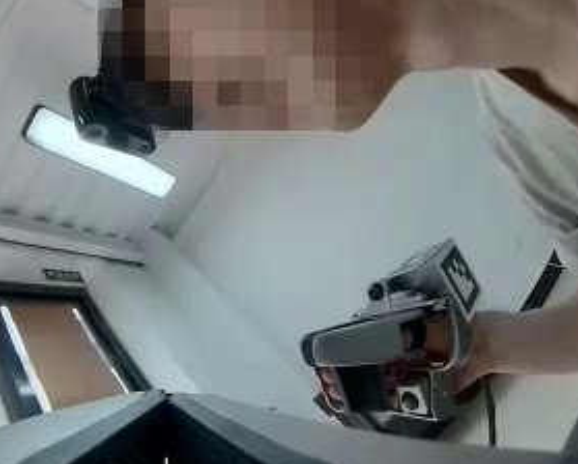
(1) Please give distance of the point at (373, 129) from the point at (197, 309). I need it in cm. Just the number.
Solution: 194.5
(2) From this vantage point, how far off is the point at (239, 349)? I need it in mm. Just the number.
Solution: 2214
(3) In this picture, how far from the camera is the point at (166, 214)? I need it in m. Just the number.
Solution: 2.735
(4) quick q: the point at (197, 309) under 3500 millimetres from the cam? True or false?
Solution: True
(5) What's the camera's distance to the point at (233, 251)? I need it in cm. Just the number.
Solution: 255.7
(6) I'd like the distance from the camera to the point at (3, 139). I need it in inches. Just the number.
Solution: 53.8
